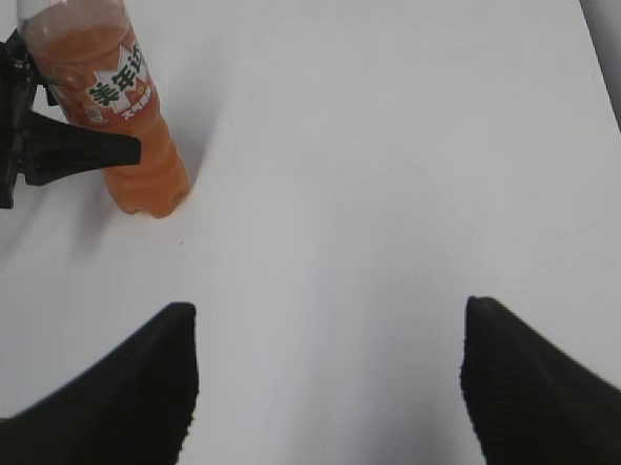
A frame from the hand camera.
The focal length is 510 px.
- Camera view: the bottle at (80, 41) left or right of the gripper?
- Left for the bottle at (80, 41).
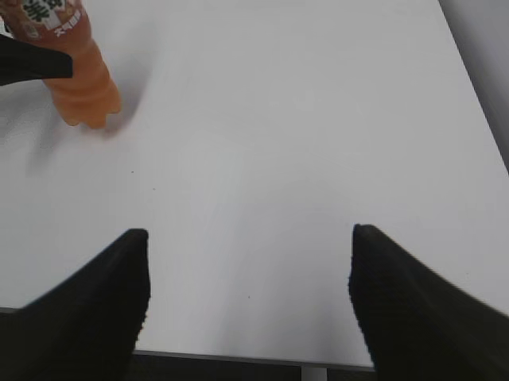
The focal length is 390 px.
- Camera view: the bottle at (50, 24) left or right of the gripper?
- Left for the bottle at (50, 24).
